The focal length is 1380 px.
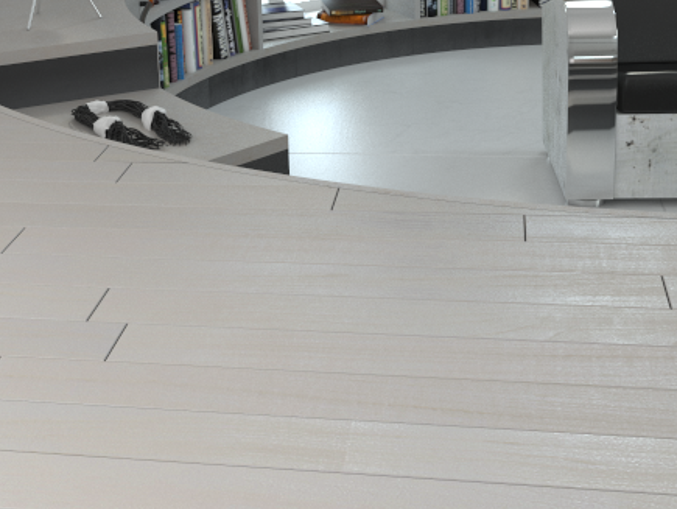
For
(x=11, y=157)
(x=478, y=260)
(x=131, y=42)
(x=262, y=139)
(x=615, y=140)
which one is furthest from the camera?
(x=615, y=140)

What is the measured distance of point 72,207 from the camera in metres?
2.58

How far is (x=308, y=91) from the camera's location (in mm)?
6038

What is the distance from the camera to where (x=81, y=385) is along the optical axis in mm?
1903

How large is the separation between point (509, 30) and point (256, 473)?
17.3 feet

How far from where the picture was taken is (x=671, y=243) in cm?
238

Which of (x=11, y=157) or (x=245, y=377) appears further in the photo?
(x=11, y=157)

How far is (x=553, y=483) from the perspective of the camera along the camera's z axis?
1.67 metres

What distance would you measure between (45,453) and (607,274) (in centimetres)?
97

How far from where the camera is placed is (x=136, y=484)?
166cm

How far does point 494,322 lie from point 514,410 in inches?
10.6

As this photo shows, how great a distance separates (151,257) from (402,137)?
3.09m

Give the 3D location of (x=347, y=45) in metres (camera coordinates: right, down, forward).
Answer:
(0.05, -0.97, 6.41)

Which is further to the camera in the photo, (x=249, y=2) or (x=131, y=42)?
(x=249, y=2)

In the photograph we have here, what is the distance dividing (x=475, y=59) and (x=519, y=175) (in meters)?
1.71

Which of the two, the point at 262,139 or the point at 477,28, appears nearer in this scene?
the point at 262,139

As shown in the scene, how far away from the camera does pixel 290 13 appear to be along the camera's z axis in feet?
20.7

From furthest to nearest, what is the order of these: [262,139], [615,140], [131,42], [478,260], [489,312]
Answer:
[615,140], [131,42], [262,139], [478,260], [489,312]

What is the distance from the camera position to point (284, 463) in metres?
1.71

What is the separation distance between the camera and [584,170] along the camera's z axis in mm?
4515

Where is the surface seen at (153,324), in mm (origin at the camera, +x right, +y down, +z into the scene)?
(-280, 106, 2088)

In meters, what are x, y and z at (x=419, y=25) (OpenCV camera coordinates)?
(0.39, -1.09, 6.57)

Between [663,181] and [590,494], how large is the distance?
3.02m
